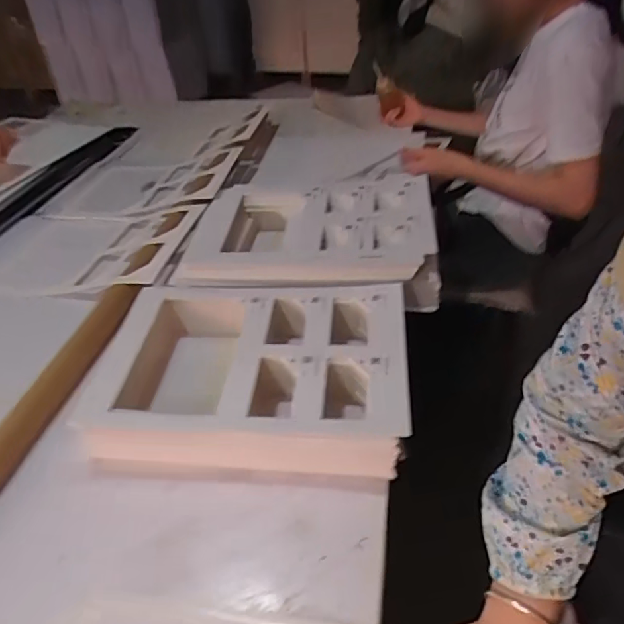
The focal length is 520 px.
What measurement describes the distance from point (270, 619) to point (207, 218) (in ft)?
2.389

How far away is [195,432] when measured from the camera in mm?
608

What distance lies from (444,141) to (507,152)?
312 mm

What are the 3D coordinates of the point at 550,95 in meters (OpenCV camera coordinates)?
(0.416, -0.378, 0.904)

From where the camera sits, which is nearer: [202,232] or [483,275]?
[202,232]

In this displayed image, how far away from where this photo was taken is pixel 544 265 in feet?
3.894

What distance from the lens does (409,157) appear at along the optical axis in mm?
1008

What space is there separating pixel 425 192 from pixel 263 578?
67.8cm

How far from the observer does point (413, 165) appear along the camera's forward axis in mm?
1021

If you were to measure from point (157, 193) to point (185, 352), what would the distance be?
0.501 m

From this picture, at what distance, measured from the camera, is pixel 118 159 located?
132.7 centimetres

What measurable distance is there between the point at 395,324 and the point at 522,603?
0.351m

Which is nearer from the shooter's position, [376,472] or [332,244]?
[376,472]

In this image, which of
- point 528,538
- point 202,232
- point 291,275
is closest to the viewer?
point 528,538

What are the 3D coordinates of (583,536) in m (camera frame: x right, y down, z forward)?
(0.204, 0.169, 0.390)

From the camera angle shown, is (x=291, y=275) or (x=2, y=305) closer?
(x=291, y=275)

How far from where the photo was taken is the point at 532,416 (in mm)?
397

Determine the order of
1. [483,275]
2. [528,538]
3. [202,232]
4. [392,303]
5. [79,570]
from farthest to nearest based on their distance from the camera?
1. [483,275]
2. [202,232]
3. [392,303]
4. [79,570]
5. [528,538]

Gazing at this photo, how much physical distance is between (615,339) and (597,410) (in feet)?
0.214

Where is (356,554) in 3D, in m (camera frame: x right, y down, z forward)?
(0.047, 0.257, 0.548)

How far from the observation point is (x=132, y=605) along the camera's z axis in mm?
527

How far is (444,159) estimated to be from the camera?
3.318 ft

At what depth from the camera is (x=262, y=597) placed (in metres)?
0.523
